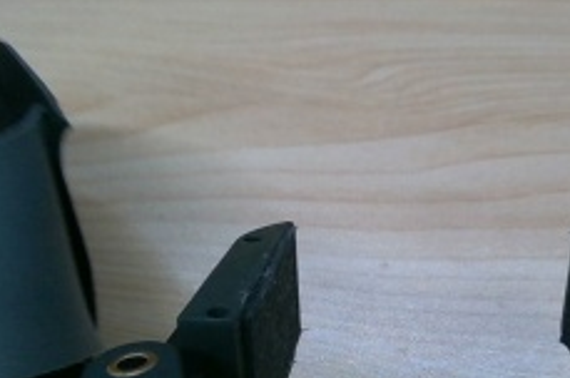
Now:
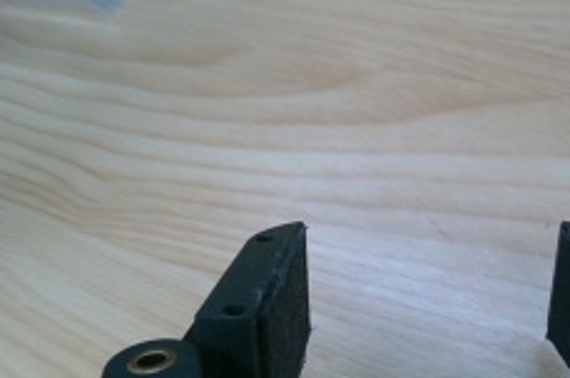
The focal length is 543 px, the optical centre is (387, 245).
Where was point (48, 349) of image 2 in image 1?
out of view
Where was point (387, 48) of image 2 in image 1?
[129, 75]
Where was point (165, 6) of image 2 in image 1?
out of view
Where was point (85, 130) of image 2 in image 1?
out of view
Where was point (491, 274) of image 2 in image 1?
[193, 241]
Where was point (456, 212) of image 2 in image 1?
[171, 198]
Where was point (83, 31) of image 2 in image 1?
out of view
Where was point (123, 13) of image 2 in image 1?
out of view
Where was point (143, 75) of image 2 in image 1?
out of view
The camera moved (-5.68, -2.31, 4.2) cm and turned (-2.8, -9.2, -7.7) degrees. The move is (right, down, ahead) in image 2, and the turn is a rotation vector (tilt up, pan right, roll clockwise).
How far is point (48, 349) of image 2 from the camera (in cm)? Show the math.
In image 1: out of view, so can't triangulate
Estimated depth ≈ 14.1 cm
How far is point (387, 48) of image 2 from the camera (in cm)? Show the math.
In image 1: (129, 75)
Lens distortion: small
Without the rotation = (129, 75) rotated by (2.8, 9.2, 7.7) degrees = (251, 30)
Parallax in x = 251 − 387 = -136 px
Pixels from centre = 251 − 387 = -136 px
Depth = (focal length × move right − pixels from centre × move ahead) ÷ parallax = (543 × (-5.68) − (-136) × 4.2) ÷ (-136) = (-3084.24 − (-571.2)) ÷ (-136) = -2513.04 ÷ (-136) = 18.5 cm
